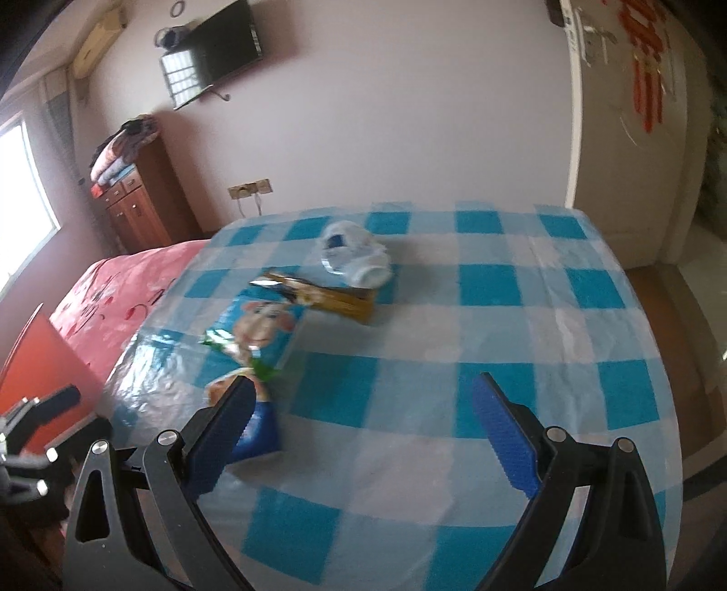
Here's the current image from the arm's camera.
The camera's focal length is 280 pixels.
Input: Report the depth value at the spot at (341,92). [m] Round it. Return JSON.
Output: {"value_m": 1.04}
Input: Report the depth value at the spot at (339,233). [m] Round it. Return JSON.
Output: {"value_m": 0.29}
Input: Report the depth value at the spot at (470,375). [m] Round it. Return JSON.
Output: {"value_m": 0.18}
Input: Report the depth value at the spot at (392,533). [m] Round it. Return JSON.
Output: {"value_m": 0.12}
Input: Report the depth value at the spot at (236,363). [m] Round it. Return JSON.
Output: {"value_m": 0.23}
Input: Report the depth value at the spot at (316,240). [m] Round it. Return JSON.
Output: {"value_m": 0.35}
